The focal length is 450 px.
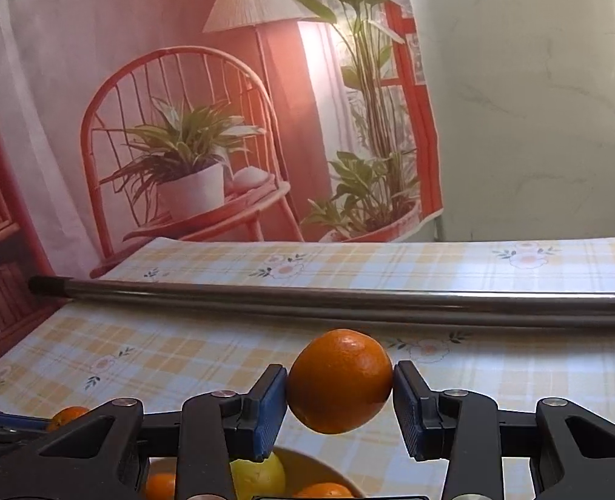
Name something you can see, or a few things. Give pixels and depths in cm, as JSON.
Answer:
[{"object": "bowl", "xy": [324, 468], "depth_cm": 22.7}]

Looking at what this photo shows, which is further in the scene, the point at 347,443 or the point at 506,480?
the point at 347,443

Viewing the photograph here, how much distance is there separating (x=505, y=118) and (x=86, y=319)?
122.6 centimetres

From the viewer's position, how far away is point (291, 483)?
0.236 m

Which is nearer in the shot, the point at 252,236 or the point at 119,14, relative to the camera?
the point at 119,14

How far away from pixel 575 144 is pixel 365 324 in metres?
1.161

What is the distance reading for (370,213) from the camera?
1.146 m

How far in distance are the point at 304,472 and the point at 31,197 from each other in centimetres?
70.1

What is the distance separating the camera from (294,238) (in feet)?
3.399

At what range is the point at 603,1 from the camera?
95.3cm

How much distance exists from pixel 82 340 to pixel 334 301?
12.08 inches

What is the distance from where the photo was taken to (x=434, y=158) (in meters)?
1.235

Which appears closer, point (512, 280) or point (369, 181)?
point (512, 280)

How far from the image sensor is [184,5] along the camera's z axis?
76.4 cm

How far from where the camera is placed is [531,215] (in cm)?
132.3

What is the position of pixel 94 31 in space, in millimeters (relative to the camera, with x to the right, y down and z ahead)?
(-388, -393, 683)

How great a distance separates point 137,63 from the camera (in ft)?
2.452

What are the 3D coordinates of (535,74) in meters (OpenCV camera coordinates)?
(0.659, -0.525, 1.143)
